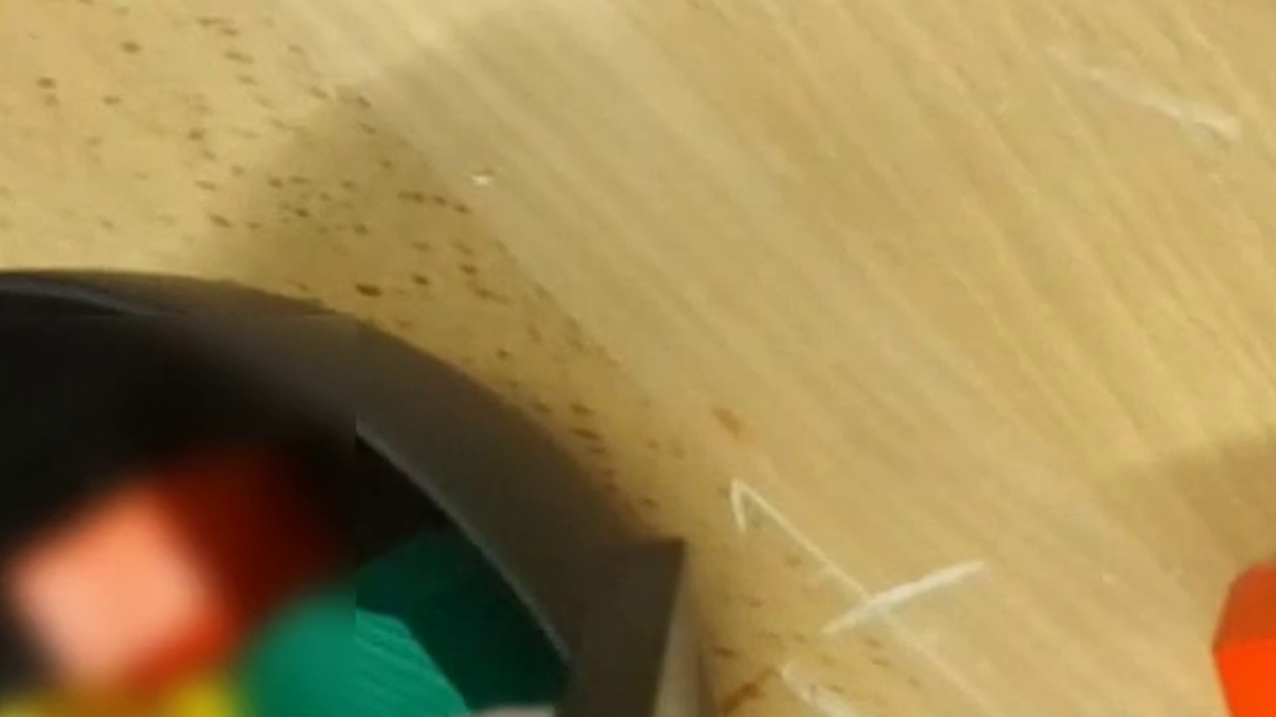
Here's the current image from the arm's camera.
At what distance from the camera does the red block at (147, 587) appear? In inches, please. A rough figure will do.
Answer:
about 10 inches
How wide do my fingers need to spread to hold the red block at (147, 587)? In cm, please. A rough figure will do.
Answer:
about 3 centimetres
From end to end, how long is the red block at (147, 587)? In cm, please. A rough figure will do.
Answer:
about 5 centimetres
